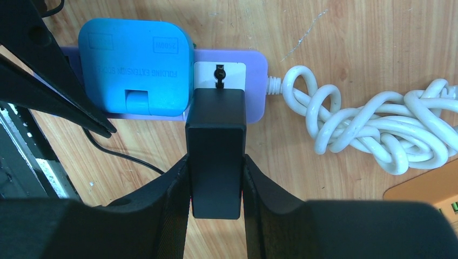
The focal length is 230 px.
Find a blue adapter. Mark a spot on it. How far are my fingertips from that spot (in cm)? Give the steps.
Where the fingertips would meet: pixel (217, 158), depth ≈ 14.9 cm
Blue adapter: pixel (137, 52), depth ≈ 13.2 cm
Forward = object depth − fingertip depth = 13.2 − 14.9 = -1.7 cm
Right of the fingertips ≈ -4.5 cm
Down from the fingertips ≈ -6.2 cm
Straight-line distance = √(forward² + right² + down²) = √((-1.7)² + (-4.5)² + (-6.2)²) = 7.8 cm
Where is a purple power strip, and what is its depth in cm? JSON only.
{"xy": [250, 58], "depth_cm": 14.6}
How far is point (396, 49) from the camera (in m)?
0.168
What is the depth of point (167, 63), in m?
0.133
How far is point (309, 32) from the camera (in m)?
0.167
